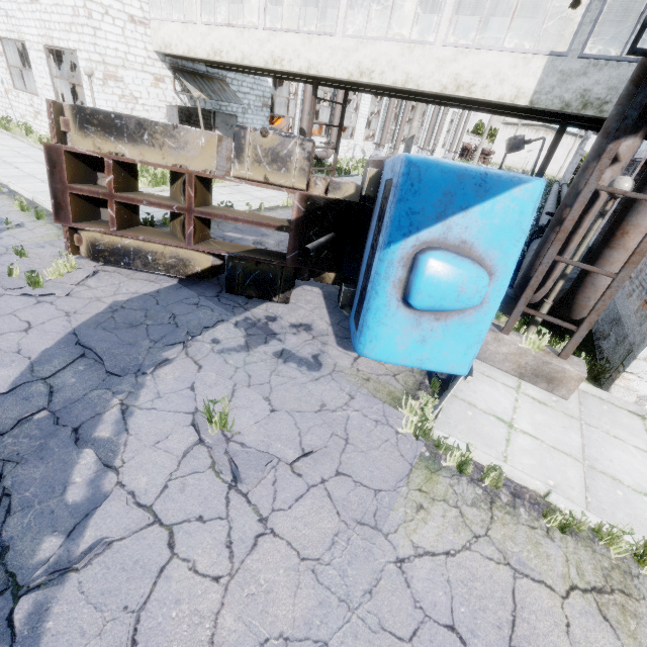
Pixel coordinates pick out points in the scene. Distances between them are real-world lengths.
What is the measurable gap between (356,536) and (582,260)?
14.6 metres

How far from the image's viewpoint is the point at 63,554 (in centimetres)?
276

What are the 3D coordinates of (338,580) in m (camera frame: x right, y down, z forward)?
(0.13, 2.36, 2.97)

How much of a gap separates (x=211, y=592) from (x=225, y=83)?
21299 millimetres

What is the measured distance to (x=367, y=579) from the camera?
3.01m

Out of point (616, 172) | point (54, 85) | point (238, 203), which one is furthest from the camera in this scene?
point (54, 85)

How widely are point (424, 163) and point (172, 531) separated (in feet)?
15.4

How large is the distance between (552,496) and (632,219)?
4568 millimetres

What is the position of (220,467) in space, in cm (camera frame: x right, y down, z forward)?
(-114, 160, 359)

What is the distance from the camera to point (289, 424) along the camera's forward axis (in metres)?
4.27

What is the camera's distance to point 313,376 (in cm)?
518

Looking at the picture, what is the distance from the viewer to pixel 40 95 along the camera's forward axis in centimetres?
1576

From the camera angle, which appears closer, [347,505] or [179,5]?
[347,505]

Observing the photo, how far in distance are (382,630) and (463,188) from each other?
447cm

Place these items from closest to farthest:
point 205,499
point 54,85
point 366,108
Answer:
point 205,499 → point 54,85 → point 366,108

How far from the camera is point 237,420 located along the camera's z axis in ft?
13.9

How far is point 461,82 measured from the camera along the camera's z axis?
8695mm

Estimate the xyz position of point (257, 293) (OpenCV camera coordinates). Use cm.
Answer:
(-140, -63, 682)

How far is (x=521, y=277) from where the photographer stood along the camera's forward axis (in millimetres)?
6629

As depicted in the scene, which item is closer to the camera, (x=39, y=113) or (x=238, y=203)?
(x=238, y=203)

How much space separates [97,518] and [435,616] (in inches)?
126

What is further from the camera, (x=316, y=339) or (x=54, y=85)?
(x=54, y=85)

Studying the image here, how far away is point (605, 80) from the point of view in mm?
7277
